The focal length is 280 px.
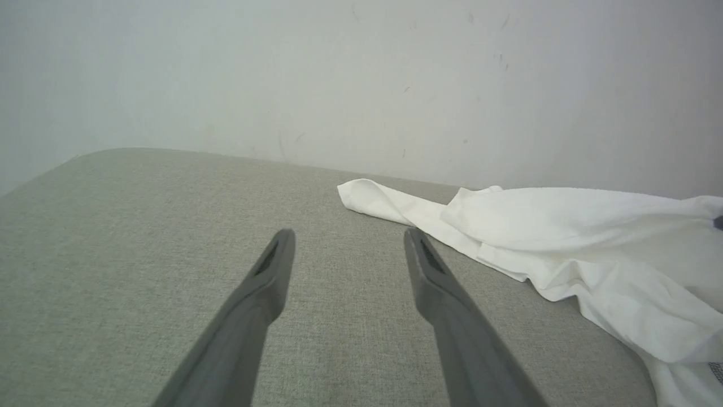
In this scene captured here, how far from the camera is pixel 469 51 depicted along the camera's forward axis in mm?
505

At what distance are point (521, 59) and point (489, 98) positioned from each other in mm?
85

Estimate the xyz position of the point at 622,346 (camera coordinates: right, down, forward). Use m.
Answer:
(0.224, 0.113, 0.226)

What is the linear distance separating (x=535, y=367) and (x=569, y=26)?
597 mm

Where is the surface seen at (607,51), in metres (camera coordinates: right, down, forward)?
(0.477, -0.318, 0.507)

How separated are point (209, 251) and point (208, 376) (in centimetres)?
21.7

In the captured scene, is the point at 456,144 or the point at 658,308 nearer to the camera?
the point at 658,308

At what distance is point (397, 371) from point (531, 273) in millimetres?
170

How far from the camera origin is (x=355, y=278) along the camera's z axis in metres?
0.243

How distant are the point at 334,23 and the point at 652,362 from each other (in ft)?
1.974

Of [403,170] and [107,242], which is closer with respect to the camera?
[107,242]

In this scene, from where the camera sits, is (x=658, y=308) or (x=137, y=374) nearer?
(x=137, y=374)

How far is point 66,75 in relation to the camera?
19.73 inches

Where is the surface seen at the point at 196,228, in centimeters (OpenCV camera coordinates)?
(-16.2, 1.3, 26.9)

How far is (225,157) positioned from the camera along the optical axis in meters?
0.436

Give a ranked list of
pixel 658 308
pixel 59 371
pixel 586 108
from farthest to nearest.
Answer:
pixel 586 108, pixel 658 308, pixel 59 371

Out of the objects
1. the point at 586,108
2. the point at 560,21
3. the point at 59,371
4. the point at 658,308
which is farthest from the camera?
the point at 586,108

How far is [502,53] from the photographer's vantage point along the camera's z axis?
50.8 cm

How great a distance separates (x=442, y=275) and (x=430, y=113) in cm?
54.5

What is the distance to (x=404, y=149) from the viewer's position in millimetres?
607

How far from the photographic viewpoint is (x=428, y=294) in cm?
8.2

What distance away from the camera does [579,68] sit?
52.3 centimetres

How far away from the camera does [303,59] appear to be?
1.658 ft
